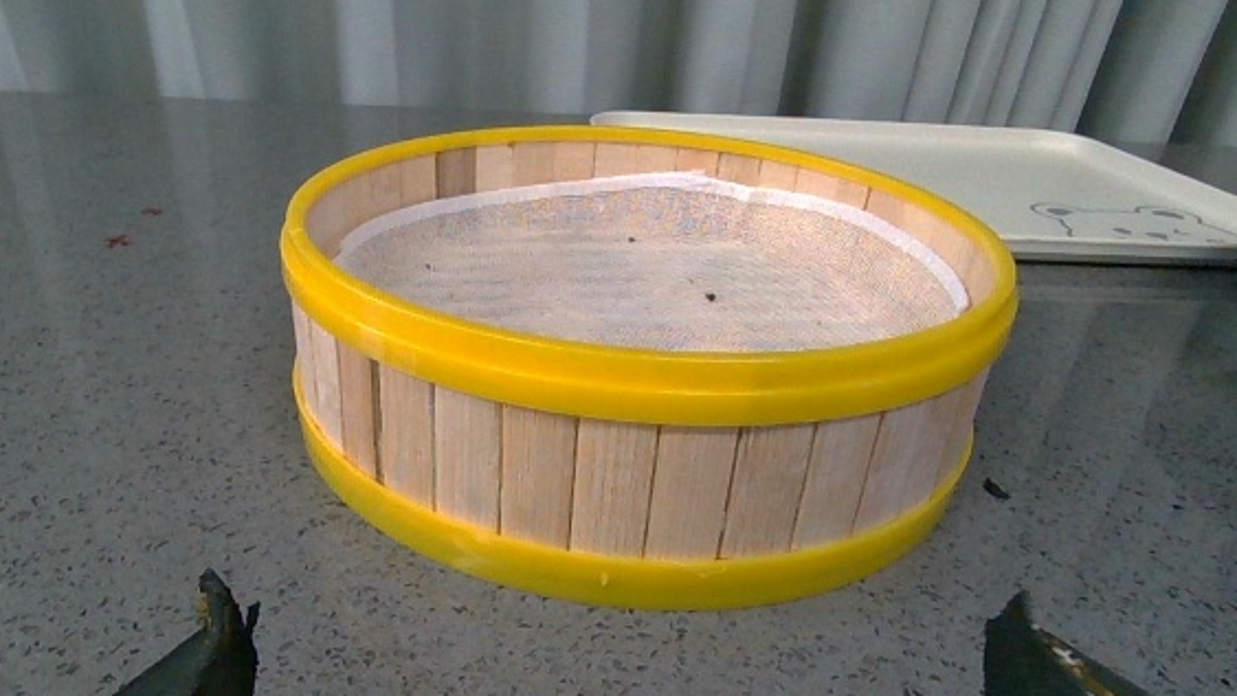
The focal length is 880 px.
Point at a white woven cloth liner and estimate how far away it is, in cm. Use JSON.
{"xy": [677, 262], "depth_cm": 33.9}
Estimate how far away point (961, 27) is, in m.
0.668
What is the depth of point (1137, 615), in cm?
21.9
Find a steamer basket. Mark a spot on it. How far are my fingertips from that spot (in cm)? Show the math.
Where the fingertips would meet: pixel (609, 646), depth ≈ 10.2 cm
Steamer basket: pixel (609, 475), depth ≈ 19.3 cm
Ahead = object depth - fingertip depth = 19.3 - 10.2 = 9.1 cm
Right of the fingertips ≈ 0.8 cm
Down from the fingertips ≈ -1.8 cm
Straight-line distance = √(ahead² + right² + down²) = √(9.1² + 0.8² + (-1.8)²) = 9.3 cm
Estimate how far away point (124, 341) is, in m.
0.323
